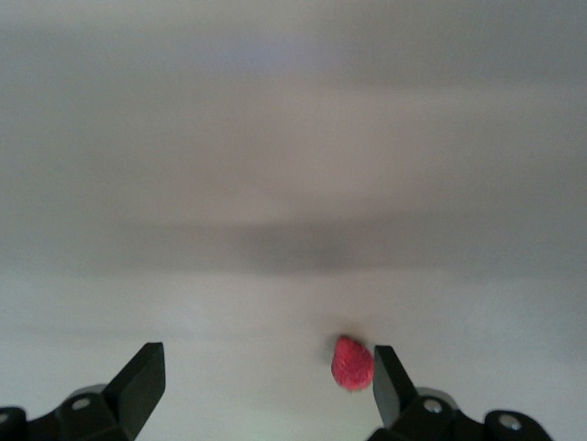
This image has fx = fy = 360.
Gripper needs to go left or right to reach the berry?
right

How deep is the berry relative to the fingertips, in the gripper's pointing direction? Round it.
8 centimetres

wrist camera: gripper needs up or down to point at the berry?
down

